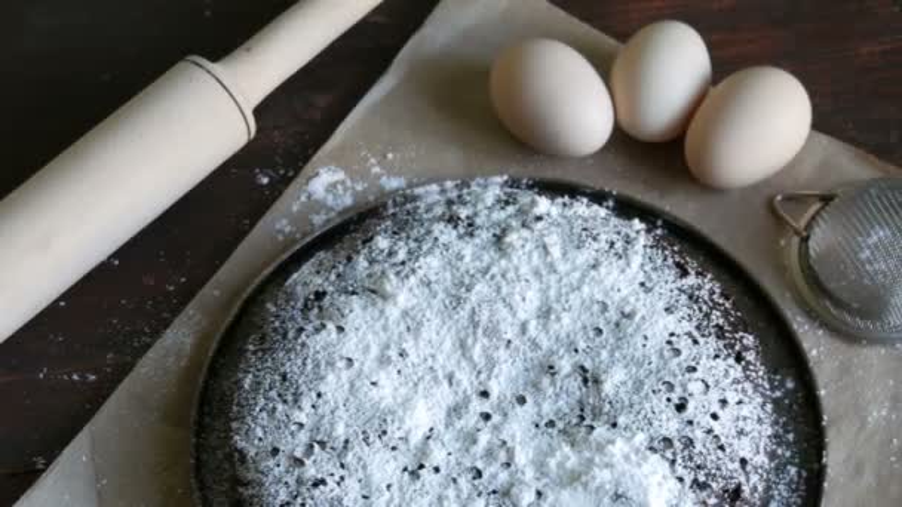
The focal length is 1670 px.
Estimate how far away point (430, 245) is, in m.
0.65
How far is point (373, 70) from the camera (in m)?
0.73
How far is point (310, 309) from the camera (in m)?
0.64
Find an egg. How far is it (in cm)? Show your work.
Location: (748, 128)
Endpoints: (695, 175), (800, 83)
Apparent size = sqrt((800 - 695)^2 + (175 - 83)^2) = 140 px
Real size: about 5.6 cm
Distance = focal length * real size / apparent size = 1670 * 5.6 / 140 = 66.8 cm
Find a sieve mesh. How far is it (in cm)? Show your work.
Location: (859, 258)
Endpoints: (858, 186), (861, 334)
Apparent size = sqrt((861 - 858)^2 + (334 - 186)^2) = 148 px
Real size: about 6.0 cm
Distance = focal length * real size / apparent size = 1670 * 6.0 / 148 = 67.7 cm
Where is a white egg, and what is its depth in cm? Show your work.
Location: (551, 98)
Endpoints: (500, 54), (604, 143)
Apparent size = sqrt((604 - 500)^2 + (143 - 54)^2) = 137 px
Real size: about 5.6 cm
Distance = focal length * real size / apparent size = 1670 * 5.6 / 137 = 68.3 cm
